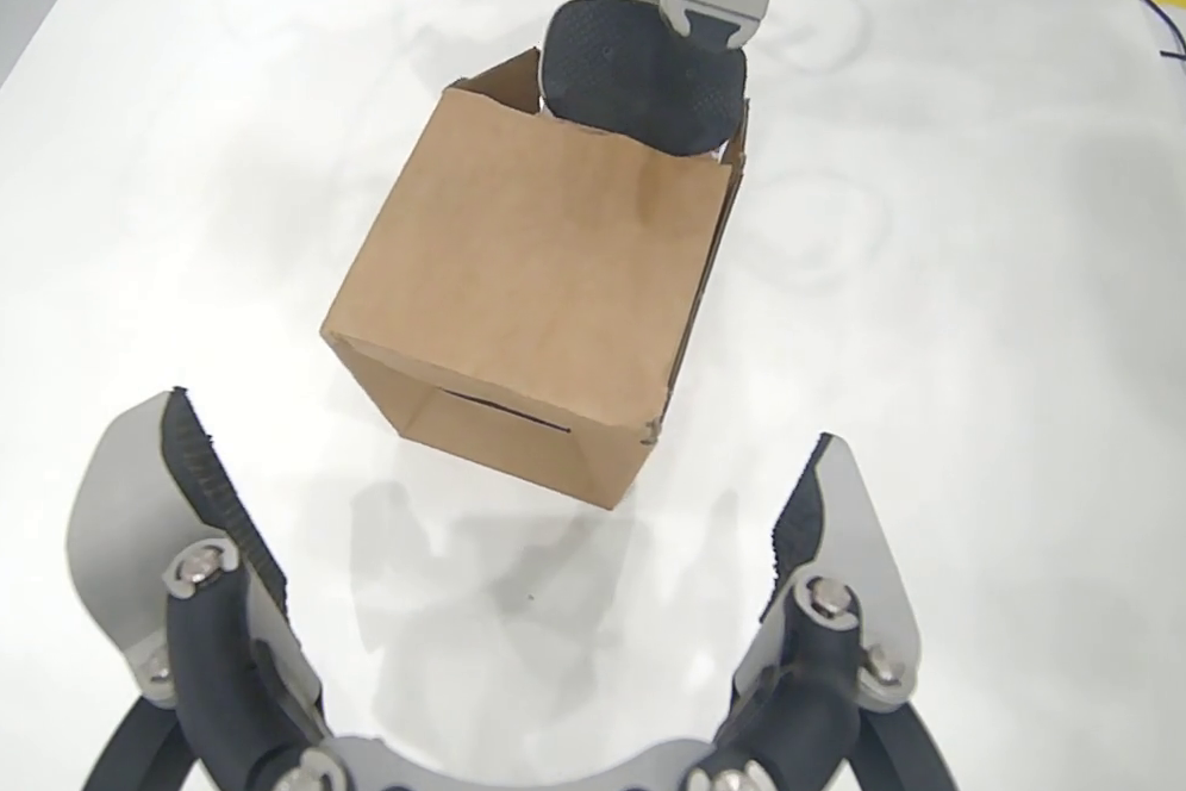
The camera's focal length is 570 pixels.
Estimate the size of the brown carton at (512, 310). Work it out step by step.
True size ≈ 10.7 cm
Edges: (465, 457), (572, 124)
Apparent size = √((572 - 465)² + (457 - 124)²) = 350 px
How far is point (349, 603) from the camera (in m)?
0.19
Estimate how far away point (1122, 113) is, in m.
0.25
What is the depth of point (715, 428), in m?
0.21
